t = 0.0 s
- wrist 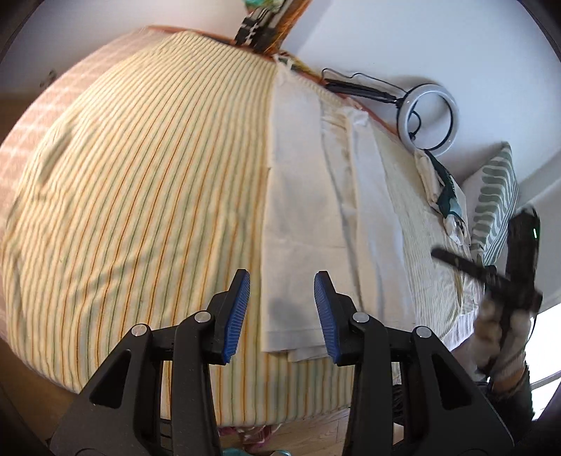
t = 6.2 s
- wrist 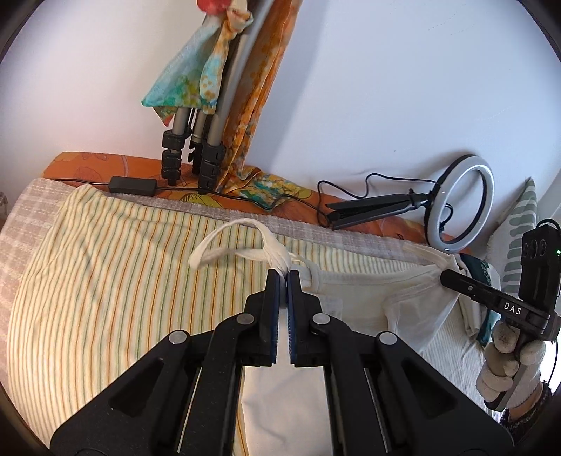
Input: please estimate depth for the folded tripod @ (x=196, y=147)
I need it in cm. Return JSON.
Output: {"value_cm": 25}
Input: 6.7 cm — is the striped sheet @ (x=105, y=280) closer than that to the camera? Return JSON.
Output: {"value": false}
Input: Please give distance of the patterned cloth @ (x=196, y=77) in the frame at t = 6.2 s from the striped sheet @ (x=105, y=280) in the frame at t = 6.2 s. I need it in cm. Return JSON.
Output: {"value_cm": 21}
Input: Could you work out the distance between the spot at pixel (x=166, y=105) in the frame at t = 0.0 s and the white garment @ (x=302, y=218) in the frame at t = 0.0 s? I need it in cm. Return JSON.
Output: {"value_cm": 20}
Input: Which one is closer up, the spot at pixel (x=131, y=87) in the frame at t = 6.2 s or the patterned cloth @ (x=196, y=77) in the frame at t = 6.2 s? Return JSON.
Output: {"value": "patterned cloth @ (x=196, y=77) in the frame at t = 6.2 s"}
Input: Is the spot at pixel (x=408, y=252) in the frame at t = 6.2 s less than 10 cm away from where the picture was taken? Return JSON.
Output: {"value": false}
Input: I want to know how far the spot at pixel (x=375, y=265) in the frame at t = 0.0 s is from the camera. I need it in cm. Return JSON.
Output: {"value_cm": 23}
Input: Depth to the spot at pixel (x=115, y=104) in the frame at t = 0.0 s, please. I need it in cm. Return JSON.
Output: {"value_cm": 16}
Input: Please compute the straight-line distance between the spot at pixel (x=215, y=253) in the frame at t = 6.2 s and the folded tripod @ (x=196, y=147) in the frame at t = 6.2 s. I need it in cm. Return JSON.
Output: {"value_cm": 14}
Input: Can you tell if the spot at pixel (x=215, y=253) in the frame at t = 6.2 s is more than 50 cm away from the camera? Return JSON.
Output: {"value": false}
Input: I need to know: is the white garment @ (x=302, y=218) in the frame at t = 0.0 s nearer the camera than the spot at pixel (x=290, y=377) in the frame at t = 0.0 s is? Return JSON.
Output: {"value": false}
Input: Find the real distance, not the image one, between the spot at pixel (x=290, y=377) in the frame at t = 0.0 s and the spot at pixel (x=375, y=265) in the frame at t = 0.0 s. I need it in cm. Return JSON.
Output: {"value_cm": 16}
